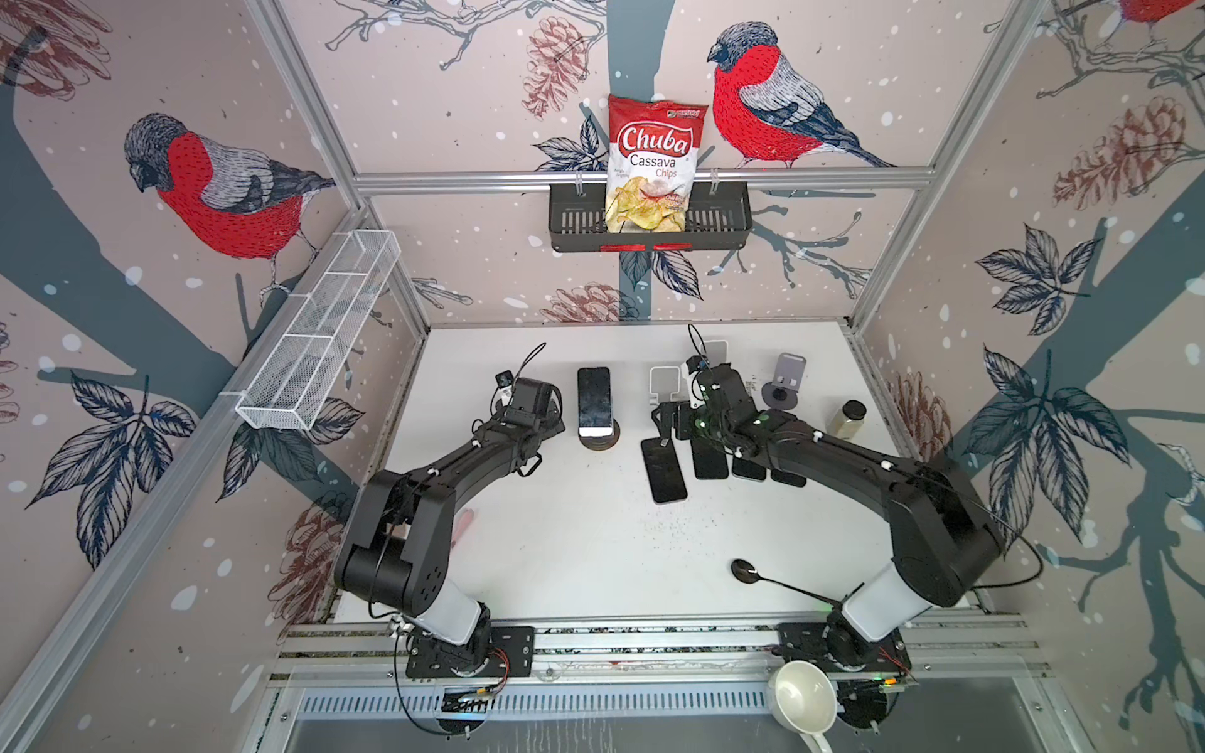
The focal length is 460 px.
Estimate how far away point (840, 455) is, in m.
0.551
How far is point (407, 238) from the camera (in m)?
1.071
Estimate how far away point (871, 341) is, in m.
1.254
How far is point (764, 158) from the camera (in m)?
0.950
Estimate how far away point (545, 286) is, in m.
1.193
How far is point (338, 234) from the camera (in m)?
0.904
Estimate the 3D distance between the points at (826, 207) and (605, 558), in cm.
89.2
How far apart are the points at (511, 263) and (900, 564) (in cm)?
97.3
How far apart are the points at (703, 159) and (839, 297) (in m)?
0.558
